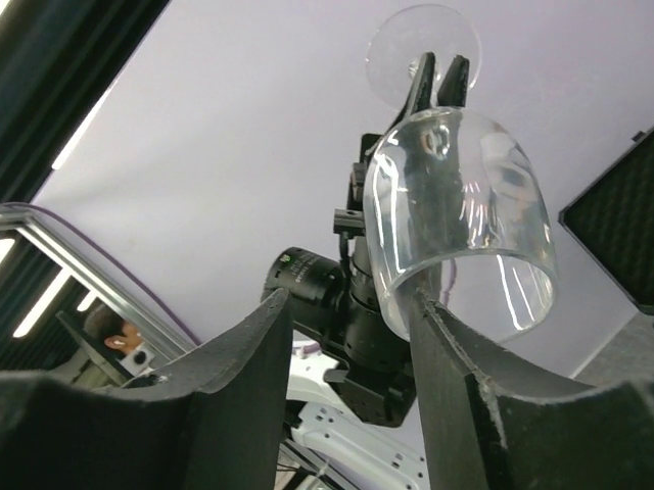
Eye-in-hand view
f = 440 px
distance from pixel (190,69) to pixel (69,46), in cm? 193.7 centimeters.
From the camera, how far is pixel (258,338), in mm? 99 millimeters.
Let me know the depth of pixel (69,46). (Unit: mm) 2272 millimeters.
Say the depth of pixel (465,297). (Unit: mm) 166 millimeters.
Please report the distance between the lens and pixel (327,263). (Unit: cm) 33.7 centimeters.
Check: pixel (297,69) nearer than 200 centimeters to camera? Yes.
